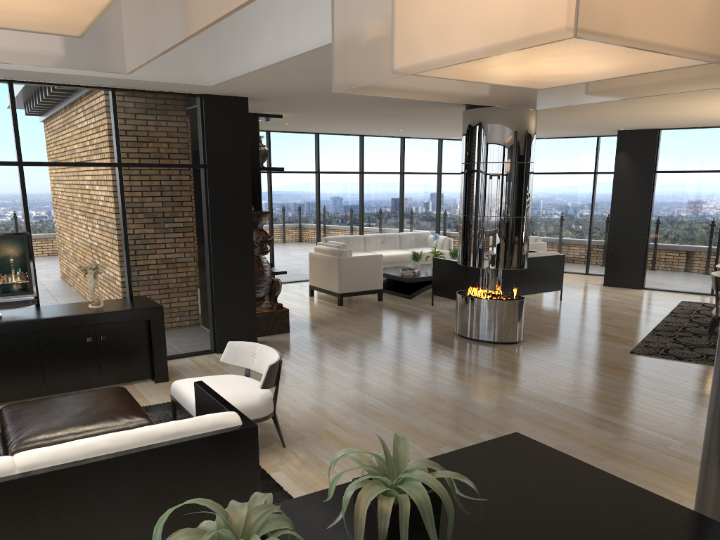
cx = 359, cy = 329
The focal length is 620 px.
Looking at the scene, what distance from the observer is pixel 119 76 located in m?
5.35

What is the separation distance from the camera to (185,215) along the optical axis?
653 cm

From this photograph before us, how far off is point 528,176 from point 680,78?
6033 mm

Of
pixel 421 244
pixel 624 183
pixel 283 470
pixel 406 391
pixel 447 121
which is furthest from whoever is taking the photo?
pixel 421 244

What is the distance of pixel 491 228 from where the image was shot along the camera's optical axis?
7068 millimetres

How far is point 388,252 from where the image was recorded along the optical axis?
12.0 meters

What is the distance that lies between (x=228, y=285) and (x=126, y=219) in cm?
124

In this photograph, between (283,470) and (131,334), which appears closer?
(283,470)

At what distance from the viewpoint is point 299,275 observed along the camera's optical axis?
11876mm

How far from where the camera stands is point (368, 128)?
34.2ft

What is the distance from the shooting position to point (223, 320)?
22.6 ft

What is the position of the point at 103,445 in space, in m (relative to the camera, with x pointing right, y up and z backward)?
(-1.10, -0.50, -2.65)

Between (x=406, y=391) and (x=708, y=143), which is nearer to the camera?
(x=406, y=391)

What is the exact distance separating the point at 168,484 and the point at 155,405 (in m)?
2.67

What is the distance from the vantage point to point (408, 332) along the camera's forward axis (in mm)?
7925

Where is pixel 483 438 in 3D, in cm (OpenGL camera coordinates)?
(93, -82, -467)

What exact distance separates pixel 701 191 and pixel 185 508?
33.9ft

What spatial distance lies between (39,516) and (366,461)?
1.74 meters

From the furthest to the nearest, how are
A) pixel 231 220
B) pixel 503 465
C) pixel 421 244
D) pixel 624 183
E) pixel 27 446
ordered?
1. pixel 421 244
2. pixel 624 183
3. pixel 231 220
4. pixel 27 446
5. pixel 503 465

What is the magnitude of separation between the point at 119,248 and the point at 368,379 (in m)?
2.82

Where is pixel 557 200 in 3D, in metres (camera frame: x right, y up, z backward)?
(4.09, 2.68, -12.87)

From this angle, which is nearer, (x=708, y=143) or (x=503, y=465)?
(x=503, y=465)

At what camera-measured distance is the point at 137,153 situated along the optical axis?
6.16 m
